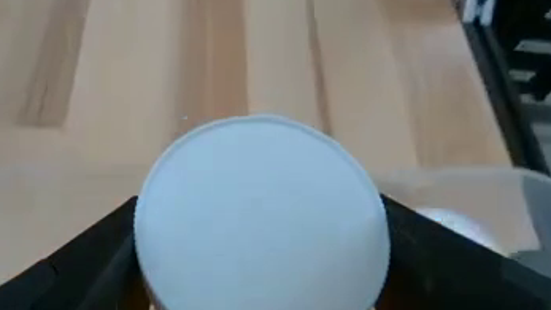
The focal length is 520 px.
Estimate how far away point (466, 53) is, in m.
0.315
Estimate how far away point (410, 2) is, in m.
0.335
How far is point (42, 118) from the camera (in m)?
0.248
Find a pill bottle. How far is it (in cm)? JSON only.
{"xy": [261, 239], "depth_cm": 8.5}
